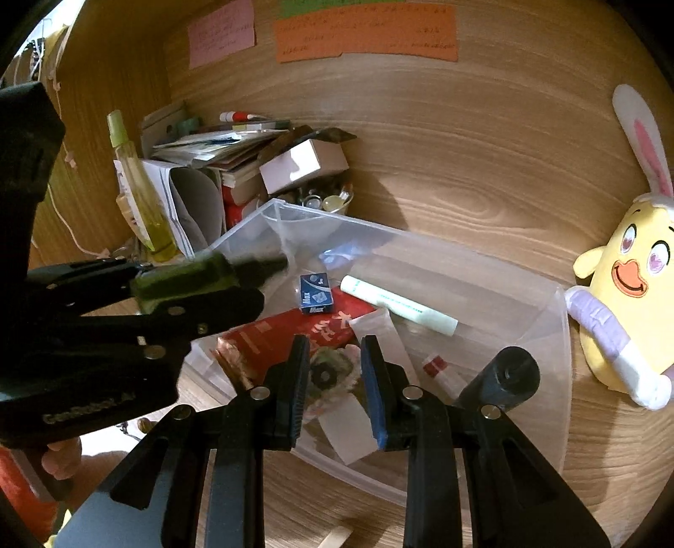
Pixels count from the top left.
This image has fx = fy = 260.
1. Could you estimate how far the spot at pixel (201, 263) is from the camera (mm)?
116 mm.
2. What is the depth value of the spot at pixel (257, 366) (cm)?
16.1 cm.
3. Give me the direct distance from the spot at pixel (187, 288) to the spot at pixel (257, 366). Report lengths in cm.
7.6 cm.
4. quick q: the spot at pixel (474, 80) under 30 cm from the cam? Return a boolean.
True
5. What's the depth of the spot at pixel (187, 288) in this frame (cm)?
10.9 cm.
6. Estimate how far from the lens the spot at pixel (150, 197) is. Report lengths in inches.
10.1 in.
